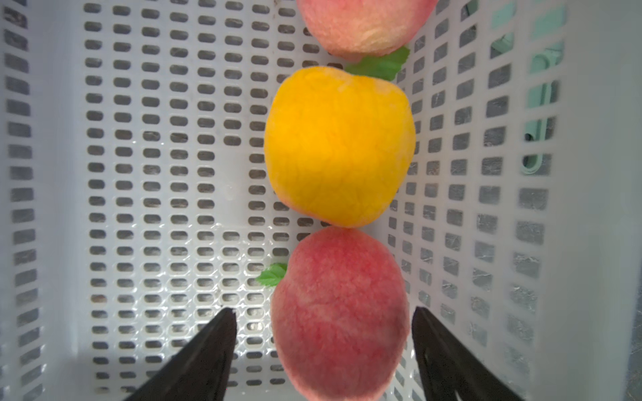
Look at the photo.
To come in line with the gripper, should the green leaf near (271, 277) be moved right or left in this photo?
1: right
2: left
1
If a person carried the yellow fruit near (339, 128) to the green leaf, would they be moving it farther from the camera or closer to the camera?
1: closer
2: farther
2
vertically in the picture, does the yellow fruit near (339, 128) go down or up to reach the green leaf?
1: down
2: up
1
